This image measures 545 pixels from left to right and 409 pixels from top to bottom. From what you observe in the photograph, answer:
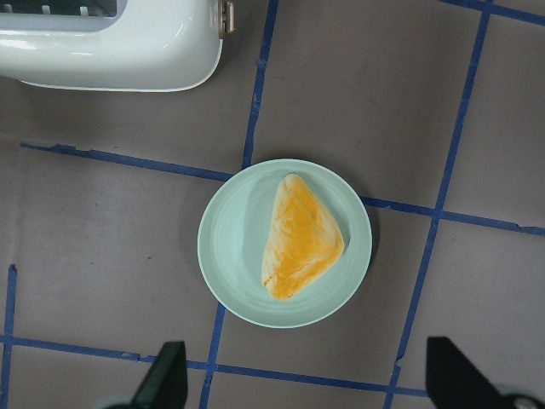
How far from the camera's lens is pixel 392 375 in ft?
1.668

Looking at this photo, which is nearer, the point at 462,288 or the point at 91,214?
the point at 91,214

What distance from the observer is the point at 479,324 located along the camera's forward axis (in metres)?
0.504

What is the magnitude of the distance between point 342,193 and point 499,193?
19.7 cm

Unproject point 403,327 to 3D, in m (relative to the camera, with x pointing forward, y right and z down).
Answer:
(0.498, 0.163, 0.153)

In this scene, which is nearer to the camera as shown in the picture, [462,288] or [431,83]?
[431,83]

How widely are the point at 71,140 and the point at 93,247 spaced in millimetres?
123

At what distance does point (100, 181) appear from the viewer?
445 millimetres

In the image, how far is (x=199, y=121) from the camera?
0.441m

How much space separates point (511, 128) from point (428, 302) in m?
0.232

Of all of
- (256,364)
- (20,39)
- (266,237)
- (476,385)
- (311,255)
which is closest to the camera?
(476,385)

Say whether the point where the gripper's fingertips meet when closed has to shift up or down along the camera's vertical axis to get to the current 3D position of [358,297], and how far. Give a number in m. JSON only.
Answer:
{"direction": "down", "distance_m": 0.055}

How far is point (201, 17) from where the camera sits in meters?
0.279

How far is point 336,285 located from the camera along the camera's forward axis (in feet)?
1.545

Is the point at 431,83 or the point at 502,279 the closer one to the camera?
the point at 431,83

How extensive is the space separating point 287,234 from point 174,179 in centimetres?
14.4

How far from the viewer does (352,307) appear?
48.9cm

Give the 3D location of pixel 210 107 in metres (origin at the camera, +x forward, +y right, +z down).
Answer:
(0.439, -0.070, -0.109)

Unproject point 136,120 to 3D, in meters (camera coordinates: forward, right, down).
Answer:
(0.437, -0.151, -0.094)

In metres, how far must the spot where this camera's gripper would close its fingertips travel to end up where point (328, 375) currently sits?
0.380

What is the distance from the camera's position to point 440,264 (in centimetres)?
48.7

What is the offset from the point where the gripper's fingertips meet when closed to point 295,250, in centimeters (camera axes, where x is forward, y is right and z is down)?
(26.2, 1.1, -1.1)

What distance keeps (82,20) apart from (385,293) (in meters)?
0.420

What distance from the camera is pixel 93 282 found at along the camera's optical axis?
0.463 m

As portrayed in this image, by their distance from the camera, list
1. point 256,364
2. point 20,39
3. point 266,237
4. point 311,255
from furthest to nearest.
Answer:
1. point 256,364
2. point 266,237
3. point 311,255
4. point 20,39

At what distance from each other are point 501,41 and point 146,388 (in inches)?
19.95

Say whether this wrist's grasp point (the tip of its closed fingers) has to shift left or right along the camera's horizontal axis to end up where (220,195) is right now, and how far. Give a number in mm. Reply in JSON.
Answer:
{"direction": "left", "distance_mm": 71}
